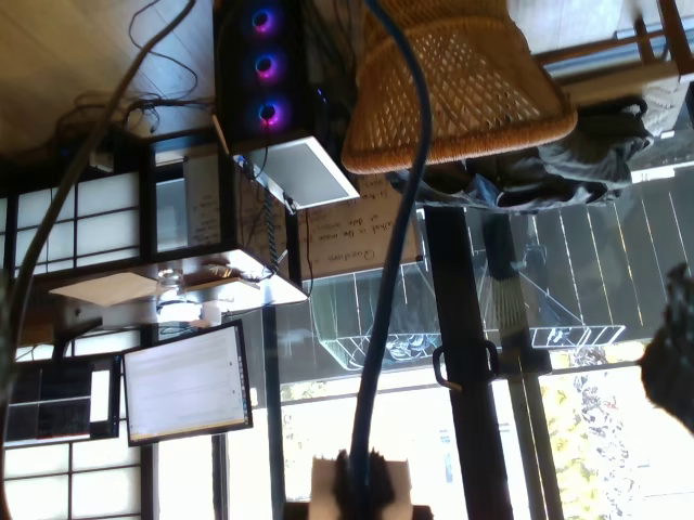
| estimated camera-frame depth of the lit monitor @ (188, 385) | 2071 millimeters |
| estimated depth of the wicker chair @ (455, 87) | 1406 millimeters |
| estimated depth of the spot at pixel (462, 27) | 1484 millimeters |
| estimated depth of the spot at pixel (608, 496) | 2973 millimeters |
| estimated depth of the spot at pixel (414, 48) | 1488 millimeters |
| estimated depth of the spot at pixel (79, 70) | 2107 millimeters |
